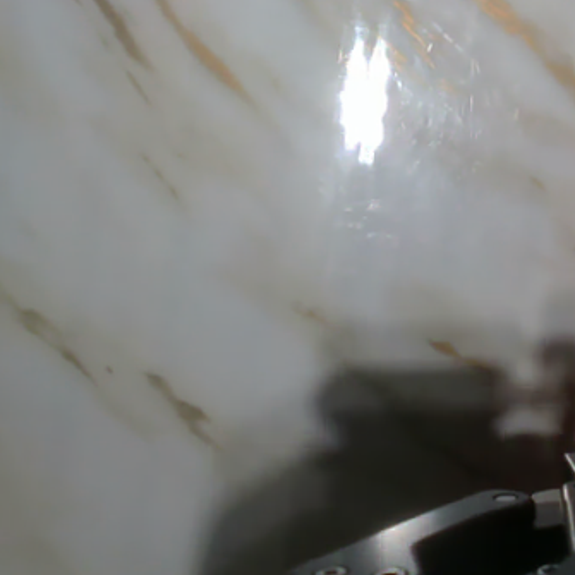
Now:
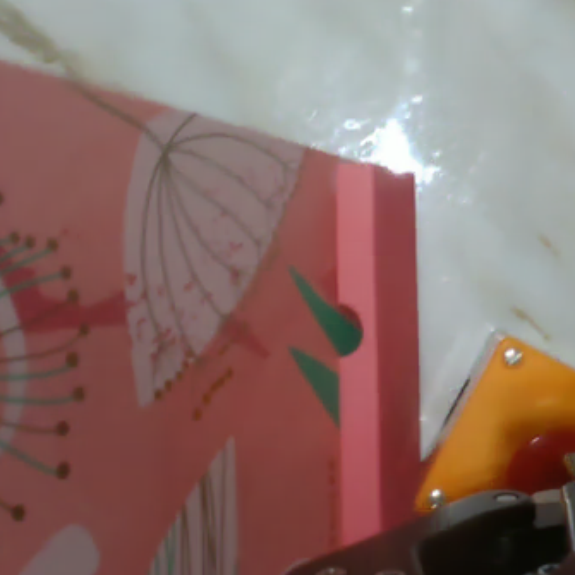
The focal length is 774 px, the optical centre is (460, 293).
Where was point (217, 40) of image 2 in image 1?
out of view
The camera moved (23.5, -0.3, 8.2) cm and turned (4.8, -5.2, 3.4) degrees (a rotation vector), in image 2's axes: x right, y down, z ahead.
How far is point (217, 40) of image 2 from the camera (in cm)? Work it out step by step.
In image 1: out of view, so can't triangulate
Depth ≈ 33.9 cm
